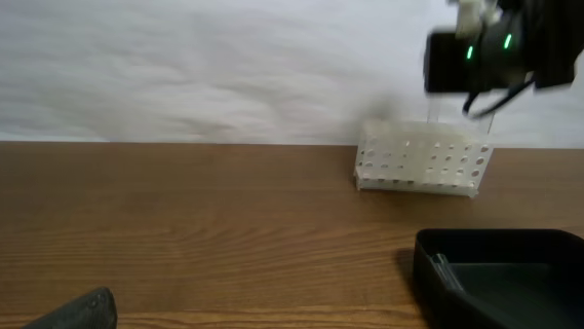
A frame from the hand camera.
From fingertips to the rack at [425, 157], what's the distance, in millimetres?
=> 438 millimeters
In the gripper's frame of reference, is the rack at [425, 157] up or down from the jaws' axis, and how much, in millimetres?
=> 99 millimeters down
